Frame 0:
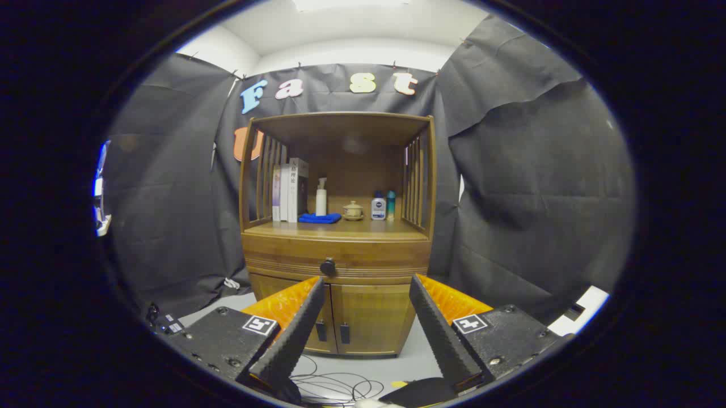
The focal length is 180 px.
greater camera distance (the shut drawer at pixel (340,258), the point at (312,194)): the point at (312,194)
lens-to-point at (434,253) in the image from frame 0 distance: 43.3 inches
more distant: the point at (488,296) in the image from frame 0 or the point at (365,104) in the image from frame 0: the point at (365,104) in the image from frame 0
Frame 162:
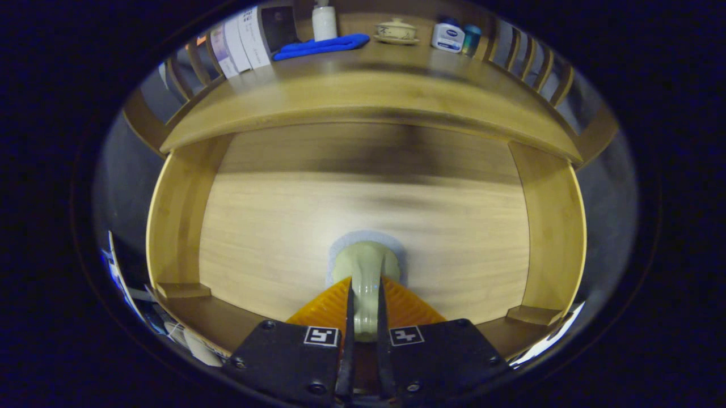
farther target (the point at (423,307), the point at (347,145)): the point at (347,145)
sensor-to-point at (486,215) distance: 7.2 inches
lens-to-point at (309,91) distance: 4.3 inches
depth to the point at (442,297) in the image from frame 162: 6.1 inches
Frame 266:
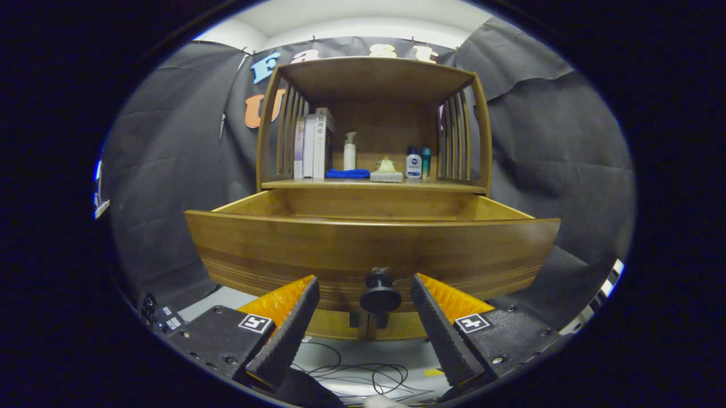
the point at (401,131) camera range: 26.0 inches
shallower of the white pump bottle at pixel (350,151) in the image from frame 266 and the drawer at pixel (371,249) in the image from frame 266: the drawer
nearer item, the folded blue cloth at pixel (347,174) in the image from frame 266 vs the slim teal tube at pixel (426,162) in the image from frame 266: the folded blue cloth
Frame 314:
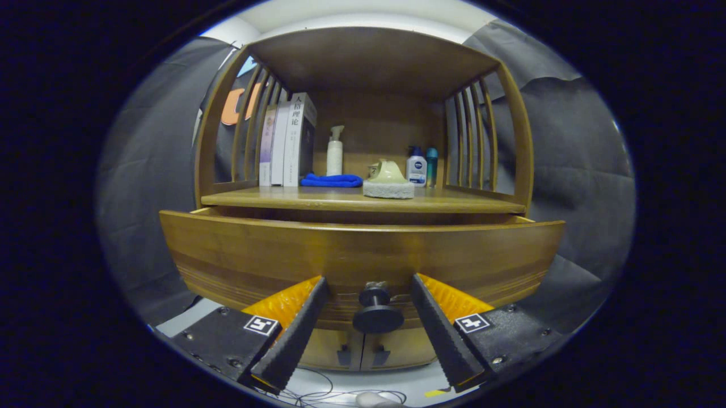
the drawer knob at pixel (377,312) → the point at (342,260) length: 2.3 inches
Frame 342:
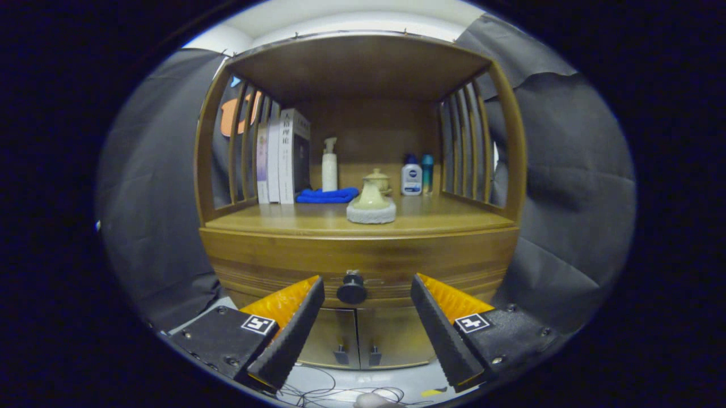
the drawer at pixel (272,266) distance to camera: 8.9 inches
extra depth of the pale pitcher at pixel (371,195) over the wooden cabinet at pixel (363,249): 1.6 inches
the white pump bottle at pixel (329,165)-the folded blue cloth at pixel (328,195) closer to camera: the folded blue cloth
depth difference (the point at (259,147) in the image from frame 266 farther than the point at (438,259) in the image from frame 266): 7.2 inches
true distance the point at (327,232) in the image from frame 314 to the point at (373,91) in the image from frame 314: 22.7 inches
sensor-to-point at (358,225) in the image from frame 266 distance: 5.8 inches
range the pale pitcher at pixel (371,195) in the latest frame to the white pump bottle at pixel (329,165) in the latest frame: 11.3 inches
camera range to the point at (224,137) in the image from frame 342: 27.7 inches
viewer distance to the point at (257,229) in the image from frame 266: 5.9 inches
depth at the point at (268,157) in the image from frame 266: 14.9 inches
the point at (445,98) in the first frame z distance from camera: 39.6 inches
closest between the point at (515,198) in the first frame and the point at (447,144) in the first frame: the point at (515,198) in the first frame
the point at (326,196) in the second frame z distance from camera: 7.7 inches
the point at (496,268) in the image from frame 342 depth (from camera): 9.4 inches
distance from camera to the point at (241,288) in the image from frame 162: 6.2 inches
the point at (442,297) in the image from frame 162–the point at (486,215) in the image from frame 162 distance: 4.6 inches
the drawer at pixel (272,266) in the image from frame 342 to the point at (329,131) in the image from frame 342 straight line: 18.5 inches
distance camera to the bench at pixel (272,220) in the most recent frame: 10.6 inches
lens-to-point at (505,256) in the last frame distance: 9.2 inches
